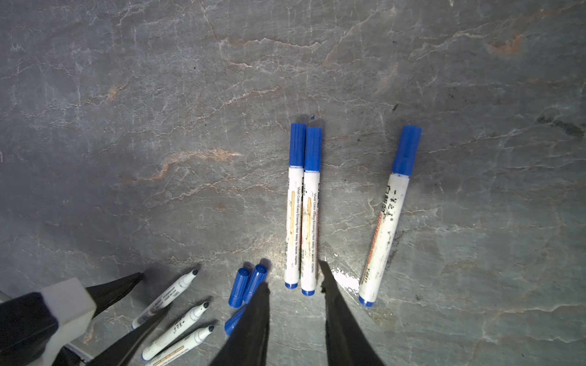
Measured sideways from the fingers, the position of the glossy blue cap located at (243, 275) is 0.05 m left.
Measured sideways from the fingers, the position of the smooth white pen located at (194, 314) is 0.11 m left.
Measured sideways from the fingers, the position of the blue pen cap located at (412, 131) is 0.09 m right.
